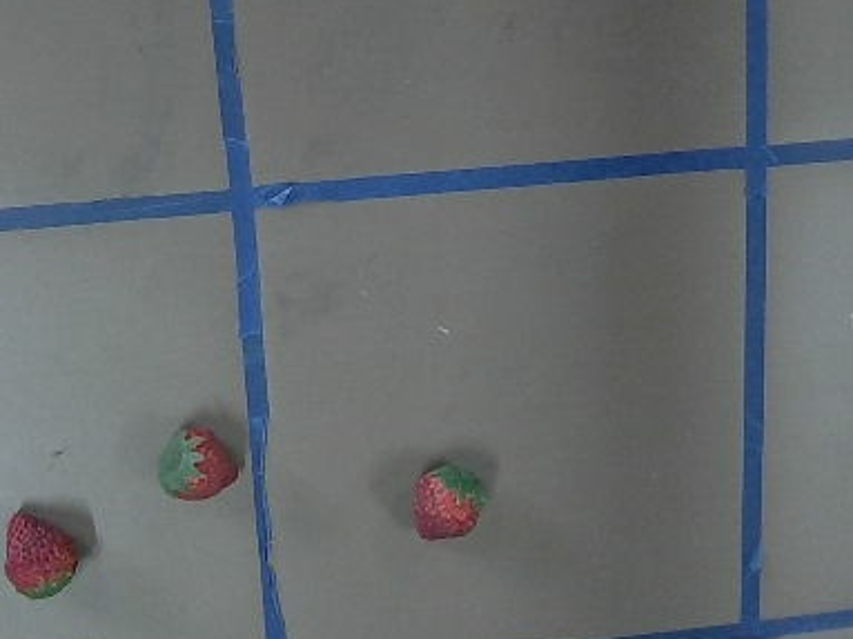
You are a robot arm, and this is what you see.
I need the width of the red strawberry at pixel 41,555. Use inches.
Just about 1.2 in.
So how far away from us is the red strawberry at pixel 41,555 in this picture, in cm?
Roughly 45.1 cm from the viewpoint.
